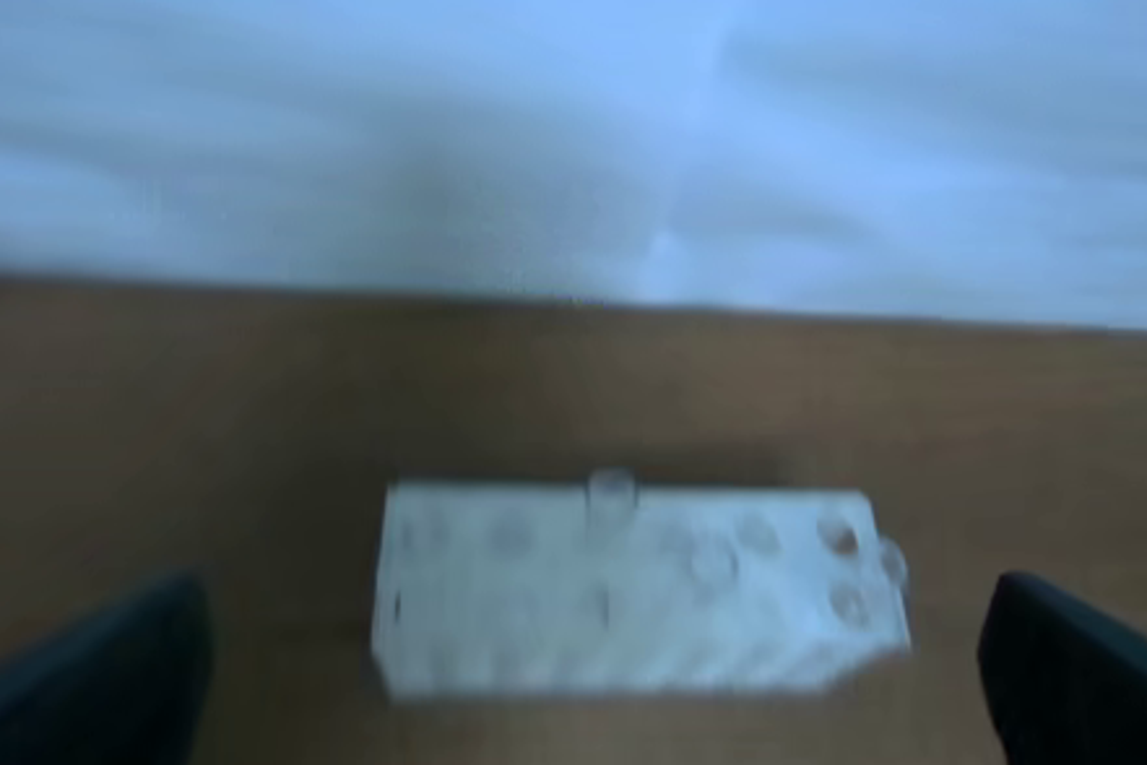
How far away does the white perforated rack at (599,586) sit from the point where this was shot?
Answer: 0.288 m.
